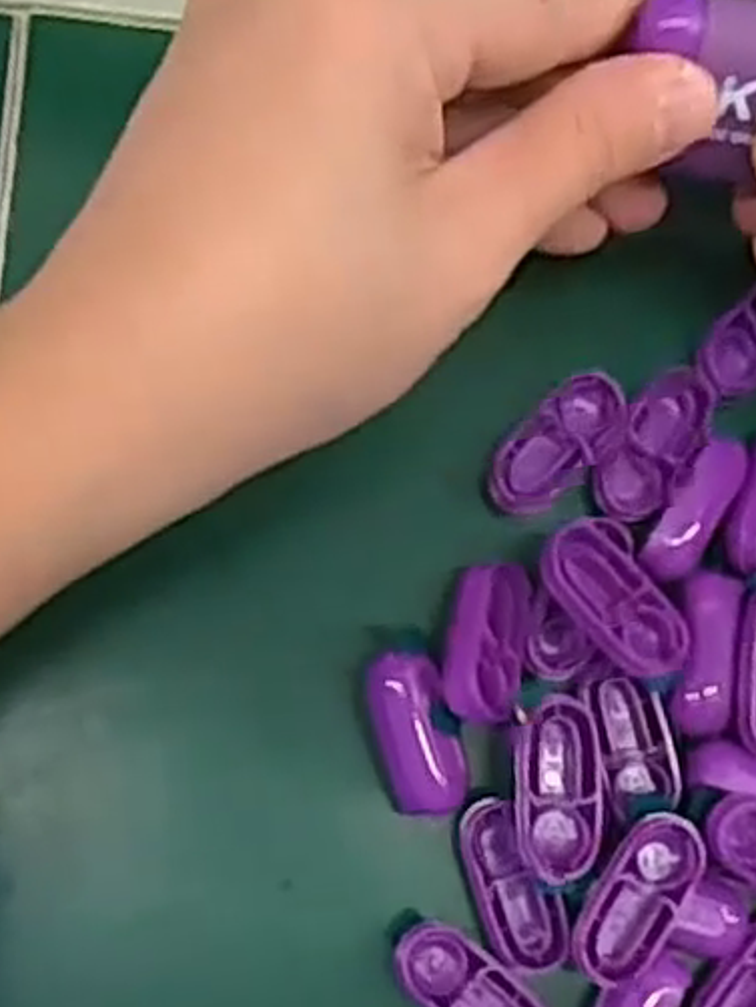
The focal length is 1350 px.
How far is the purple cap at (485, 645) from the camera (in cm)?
26.3
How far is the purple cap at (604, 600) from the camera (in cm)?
26.6
